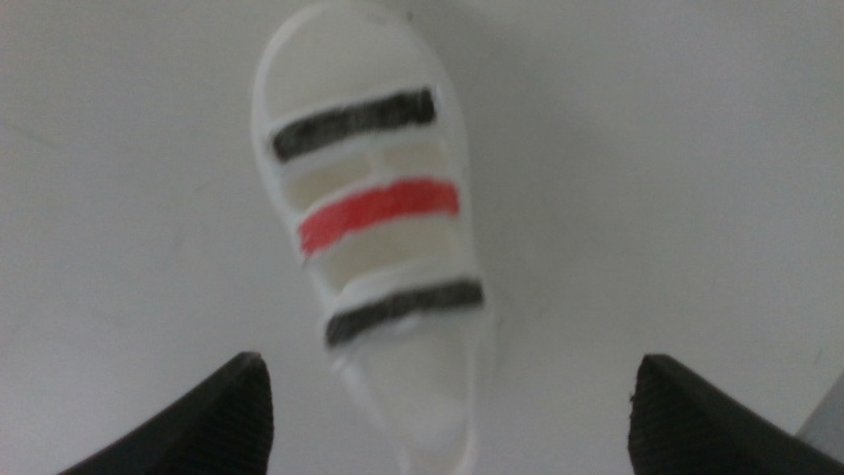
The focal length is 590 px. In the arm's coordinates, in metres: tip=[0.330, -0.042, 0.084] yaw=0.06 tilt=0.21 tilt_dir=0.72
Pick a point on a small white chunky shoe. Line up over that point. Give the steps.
Small white chunky shoe: pixel (359, 133)
Going straight down, the gripper lands at: (425, 346)
Gap right in the picture ≈ -0.015 m
Gap up in the picture ≈ 0.052 m
Picture right, in the arm's axes = (cos(yaw), sin(yaw)) = (cos(0.06), sin(0.06)) = (0.998, 0.060)
Picture up, in the arm's axes = (-sin(yaw), cos(yaw)) = (-0.060, 0.998)
Move = gap right × picture right + gap up × picture up = -0.015 × (0.998, 0.060) + 0.052 × (-0.060, 0.998) = (-0.018, 0.051) m
Goal = tip + move = (0.330, -0.042) + (-0.018, 0.051) = (0.312, 0.009) m
Length of the move = √((-0.018)² + 0.051²) = 0.054 m
Lined up to begin with (within 0.02 m)? 0.054 ≥ 0.02, so no
